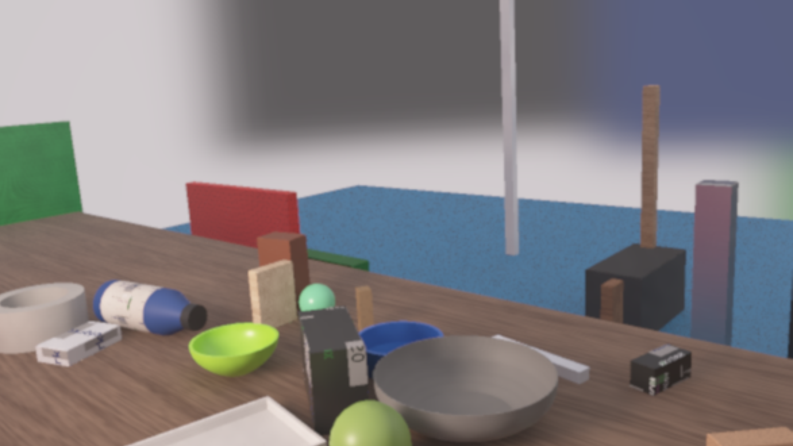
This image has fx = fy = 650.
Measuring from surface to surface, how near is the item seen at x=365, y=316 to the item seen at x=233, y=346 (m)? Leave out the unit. 0.10
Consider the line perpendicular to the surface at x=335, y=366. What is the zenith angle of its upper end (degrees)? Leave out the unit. 90
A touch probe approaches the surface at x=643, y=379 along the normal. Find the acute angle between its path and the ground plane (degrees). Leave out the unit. 0
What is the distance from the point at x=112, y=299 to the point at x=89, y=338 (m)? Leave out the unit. 0.07
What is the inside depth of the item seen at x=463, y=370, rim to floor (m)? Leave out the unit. 0.04
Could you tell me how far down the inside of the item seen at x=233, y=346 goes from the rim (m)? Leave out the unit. 0.03
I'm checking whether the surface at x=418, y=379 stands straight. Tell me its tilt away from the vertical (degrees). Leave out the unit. 54
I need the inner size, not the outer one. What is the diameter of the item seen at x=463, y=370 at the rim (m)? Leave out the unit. 0.15
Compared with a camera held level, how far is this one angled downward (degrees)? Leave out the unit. 12
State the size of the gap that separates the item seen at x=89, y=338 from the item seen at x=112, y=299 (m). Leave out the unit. 0.01
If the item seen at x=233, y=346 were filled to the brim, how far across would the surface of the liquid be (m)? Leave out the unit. 0.08
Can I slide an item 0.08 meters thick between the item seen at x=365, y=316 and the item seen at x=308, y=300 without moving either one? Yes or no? No
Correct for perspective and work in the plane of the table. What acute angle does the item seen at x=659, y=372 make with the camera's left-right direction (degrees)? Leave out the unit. 36
